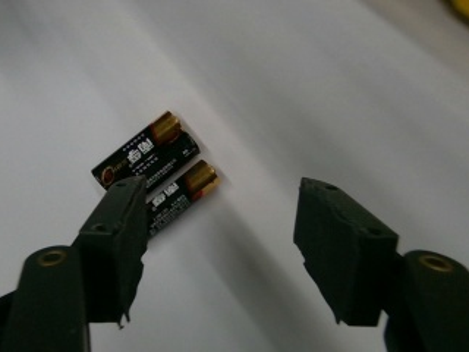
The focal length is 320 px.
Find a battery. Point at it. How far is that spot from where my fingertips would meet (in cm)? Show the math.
Where the fingertips would meet: pixel (215, 194), depth ≈ 11.2 cm
Battery: pixel (195, 184), depth ≈ 14.7 cm
Forward = object depth - fingertip depth = 14.7 - 11.2 = 3.5 cm
Right of the fingertips ≈ -0.6 cm
Down from the fingertips ≈ -0.3 cm
Distance = √(forward² + right² + down²) = √(3.5² + (-0.6)² + (-0.3)²) = 3.6 cm
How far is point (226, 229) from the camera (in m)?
0.151
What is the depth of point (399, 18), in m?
0.171
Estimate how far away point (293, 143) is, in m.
0.159
